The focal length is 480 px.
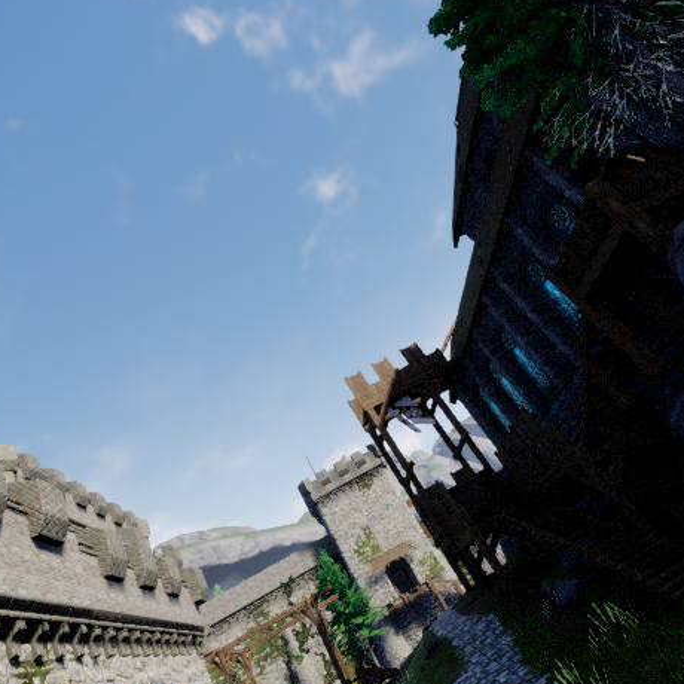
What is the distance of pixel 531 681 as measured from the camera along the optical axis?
1189 centimetres

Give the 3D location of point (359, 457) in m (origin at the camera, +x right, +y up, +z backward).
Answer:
(2.23, -15.02, -60.12)

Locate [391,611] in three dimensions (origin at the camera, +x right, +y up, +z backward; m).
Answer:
(5.59, -30.23, -51.06)

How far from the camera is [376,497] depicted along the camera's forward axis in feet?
190

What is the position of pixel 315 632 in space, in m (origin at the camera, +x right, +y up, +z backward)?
(-2.94, -33.48, -52.29)

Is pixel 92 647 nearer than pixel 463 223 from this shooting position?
Yes

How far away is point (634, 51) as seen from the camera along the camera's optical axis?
9880 millimetres

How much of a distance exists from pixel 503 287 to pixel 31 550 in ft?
66.7

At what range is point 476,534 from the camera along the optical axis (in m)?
18.9

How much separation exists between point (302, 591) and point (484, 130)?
5227 cm

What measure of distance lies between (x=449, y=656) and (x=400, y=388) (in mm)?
14176

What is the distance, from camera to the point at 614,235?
38.4 feet

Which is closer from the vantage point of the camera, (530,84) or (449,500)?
(530,84)

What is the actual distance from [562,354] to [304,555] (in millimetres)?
46812

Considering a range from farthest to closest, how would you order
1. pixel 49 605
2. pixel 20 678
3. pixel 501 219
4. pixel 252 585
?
1. pixel 252 585
2. pixel 501 219
3. pixel 49 605
4. pixel 20 678

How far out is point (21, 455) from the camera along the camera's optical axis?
101 ft

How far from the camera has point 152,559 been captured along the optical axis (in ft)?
67.7

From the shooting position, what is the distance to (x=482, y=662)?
14932mm

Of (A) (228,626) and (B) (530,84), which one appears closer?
(B) (530,84)

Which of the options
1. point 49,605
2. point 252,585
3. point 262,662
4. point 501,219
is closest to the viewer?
point 49,605

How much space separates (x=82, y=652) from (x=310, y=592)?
46.4 metres

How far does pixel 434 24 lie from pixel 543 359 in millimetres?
14468

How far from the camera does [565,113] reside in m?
10.9
